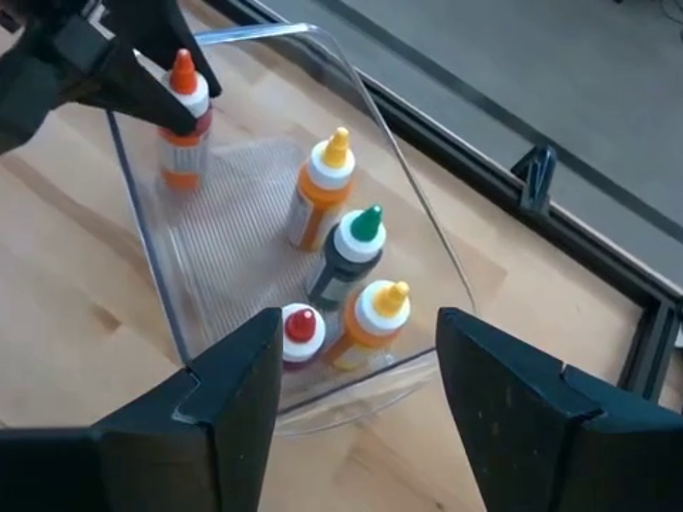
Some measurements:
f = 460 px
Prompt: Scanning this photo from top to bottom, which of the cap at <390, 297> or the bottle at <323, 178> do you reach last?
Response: the cap

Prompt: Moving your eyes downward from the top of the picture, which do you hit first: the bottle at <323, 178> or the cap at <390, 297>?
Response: the bottle

